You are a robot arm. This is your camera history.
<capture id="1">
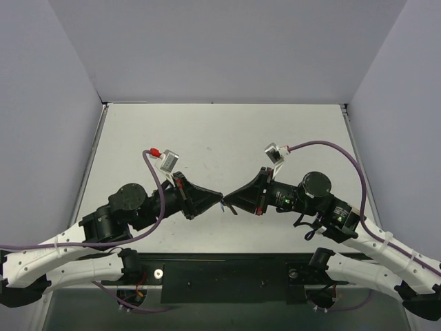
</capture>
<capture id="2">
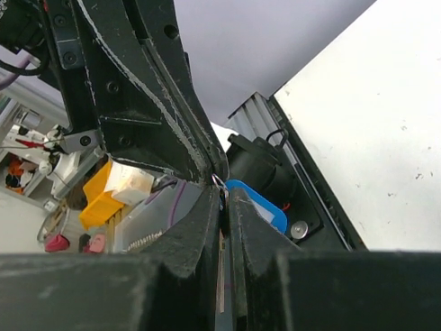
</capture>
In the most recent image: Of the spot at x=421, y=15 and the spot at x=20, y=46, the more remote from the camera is the spot at x=421, y=15.
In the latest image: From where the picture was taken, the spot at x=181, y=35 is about 69.3 centimeters away.
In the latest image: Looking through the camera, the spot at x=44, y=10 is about 17.4 centimeters away.
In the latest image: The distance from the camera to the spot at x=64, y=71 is 18.6 centimeters.
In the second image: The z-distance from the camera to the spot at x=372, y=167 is 50.8 centimeters.
